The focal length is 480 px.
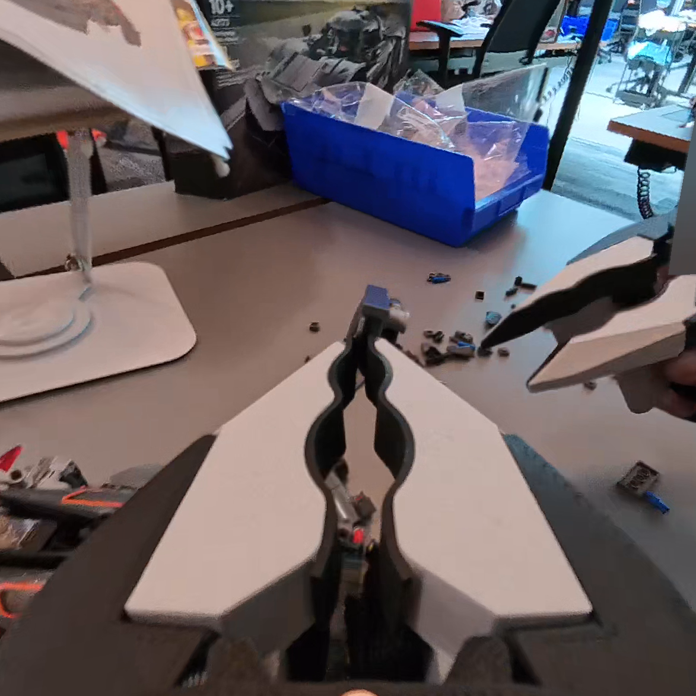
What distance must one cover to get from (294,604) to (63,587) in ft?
0.106

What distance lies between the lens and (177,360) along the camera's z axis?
0.378 m

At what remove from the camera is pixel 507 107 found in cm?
65.2

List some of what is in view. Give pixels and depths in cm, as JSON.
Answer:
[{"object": "grey Lego beam assembly", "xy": [381, 310], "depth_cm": 13.9}]

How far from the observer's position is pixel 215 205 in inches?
24.80

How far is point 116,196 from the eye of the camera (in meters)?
0.630

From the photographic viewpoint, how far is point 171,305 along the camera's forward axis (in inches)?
17.03

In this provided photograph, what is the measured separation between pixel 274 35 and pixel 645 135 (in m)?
1.388

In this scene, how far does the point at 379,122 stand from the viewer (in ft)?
1.901

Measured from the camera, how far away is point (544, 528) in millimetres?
72

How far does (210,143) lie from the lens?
357mm

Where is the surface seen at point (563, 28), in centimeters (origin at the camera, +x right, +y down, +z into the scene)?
(143.9, -209.0, 334.1)

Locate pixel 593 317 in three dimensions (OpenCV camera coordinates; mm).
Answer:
(132, -15, 253)

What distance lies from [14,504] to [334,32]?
67.5cm

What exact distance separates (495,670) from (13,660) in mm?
58
